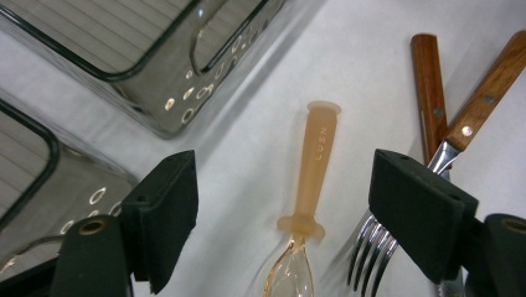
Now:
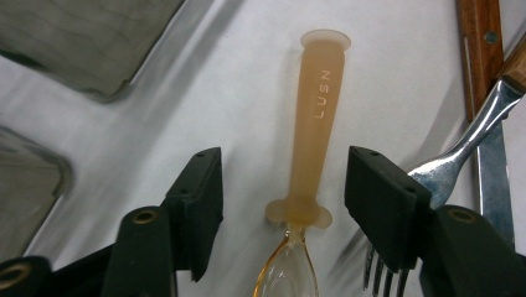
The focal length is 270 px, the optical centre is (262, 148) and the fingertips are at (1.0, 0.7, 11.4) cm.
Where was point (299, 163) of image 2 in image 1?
[302, 190]
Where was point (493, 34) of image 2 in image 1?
[439, 109]
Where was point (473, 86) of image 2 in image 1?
[428, 144]
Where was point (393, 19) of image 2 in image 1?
[372, 94]
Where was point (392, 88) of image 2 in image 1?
[371, 142]
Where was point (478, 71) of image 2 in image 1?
[430, 134]
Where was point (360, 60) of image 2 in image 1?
[348, 121]
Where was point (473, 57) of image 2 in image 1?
[427, 124]
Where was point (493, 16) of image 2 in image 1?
[439, 98]
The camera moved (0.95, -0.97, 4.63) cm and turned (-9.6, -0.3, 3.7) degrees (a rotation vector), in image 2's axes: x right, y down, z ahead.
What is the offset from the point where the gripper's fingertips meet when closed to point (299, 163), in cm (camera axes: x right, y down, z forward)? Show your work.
In image 1: (302, 190)
Lens distortion: small
With the camera's turn undone = (302, 190) rotated by (9.6, 0.3, -3.7) degrees = (304, 142)
Shift in y = 142 - 163 = -21 px
Pixels from centre = 142 - 148 = -6 px
Depth = (focal length · move down - pixels from centre · move ahead) / shift = (270 · (-0.97) - (-6) · 4.63) / (-21) = (-261.9 - (-27.78)) / (-21) = -234.12 / (-21) = 11.1 cm
Right of the camera = (x - centre x) · depth / focal length = (299 - 262) · 11.1 / 270 = 1.5 cm
Down from the camera = (y - centre y) · depth / focal length = (163 - 148) · 11.1 / 270 = 0.6 cm
Offset = (right, down, depth) - fingertips = (1.5, 0.6, 11.1) - (1.0, 0.7, 11.4) = (0.5, -0.1, -0.3) cm
Is that point where the fingertips would close? yes
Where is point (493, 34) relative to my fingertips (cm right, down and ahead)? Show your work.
In image 1: (439, 109)
Lens distortion: small
With the camera's turn undone = (439, 109) rotated by (9.6, 0.3, -3.7) degrees = (444, 49)
Shift in x = 444 - 493 = -49 px
Pixels from centre = 444 - 262 = 182 px
Depth = (focal length · move right - pixels from centre · move ahead) / shift = (270 · 0.95 - 182 · 4.63) / (-49) = (256.5 - 842.66) / (-49) = -586.16 / (-49) = 12.0 cm
Right of the camera = (x - centre x) · depth / focal length = (493 - 262) · 12.0 / 270 = 10.3 cm
Down from the camera = (y - centre y) · depth / focal length = (34 - 148) · 12.0 / 270 = -5.1 cm
Offset = (right, down, depth) - fingertips = (10.3, -5.1, 12.0) - (1.0, 0.7, 11.4) = (9.3, -5.8, 0.6) cm
Is that point where the fingertips would close? no
